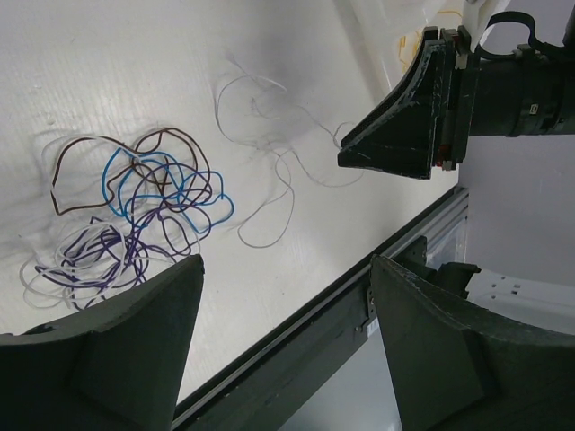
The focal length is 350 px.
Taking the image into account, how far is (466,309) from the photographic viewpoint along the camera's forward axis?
0.09 metres

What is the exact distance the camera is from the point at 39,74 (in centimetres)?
23.2

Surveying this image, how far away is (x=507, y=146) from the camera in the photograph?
702mm

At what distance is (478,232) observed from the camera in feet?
2.71

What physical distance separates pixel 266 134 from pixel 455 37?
0.20 m

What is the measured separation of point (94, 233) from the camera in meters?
0.28

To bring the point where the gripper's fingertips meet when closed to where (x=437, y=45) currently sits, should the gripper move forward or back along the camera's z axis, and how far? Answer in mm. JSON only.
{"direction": "forward", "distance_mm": 79}

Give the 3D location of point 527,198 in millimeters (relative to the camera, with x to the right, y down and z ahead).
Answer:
(490, -46, 719)

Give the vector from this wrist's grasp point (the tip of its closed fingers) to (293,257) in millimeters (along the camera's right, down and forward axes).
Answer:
(6, 29, 299)

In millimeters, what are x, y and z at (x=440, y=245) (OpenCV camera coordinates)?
(326, 53, 759)

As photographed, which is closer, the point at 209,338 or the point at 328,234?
the point at 209,338

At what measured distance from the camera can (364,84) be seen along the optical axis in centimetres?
46.4

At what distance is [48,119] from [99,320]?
22.4 cm

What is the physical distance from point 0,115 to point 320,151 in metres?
0.31

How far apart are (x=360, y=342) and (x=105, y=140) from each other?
514 mm

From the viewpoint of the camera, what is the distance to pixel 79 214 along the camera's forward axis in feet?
0.88

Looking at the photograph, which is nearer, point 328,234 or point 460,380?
point 460,380

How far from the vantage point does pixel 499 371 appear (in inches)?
2.27

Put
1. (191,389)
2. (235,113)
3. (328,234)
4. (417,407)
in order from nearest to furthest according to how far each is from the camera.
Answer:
(417,407) < (235,113) < (191,389) < (328,234)

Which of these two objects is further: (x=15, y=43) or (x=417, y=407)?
(x=15, y=43)

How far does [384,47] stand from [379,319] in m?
0.38

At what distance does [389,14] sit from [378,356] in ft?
1.89

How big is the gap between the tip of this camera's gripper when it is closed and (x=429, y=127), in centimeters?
17.9

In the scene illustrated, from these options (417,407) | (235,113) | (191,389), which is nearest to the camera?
(417,407)

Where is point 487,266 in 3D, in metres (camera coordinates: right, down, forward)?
(0.479, 0.109, 0.848)

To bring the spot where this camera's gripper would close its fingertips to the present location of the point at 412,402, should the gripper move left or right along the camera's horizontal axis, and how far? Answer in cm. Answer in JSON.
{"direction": "right", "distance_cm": 3.7}

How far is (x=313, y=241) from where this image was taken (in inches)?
18.45
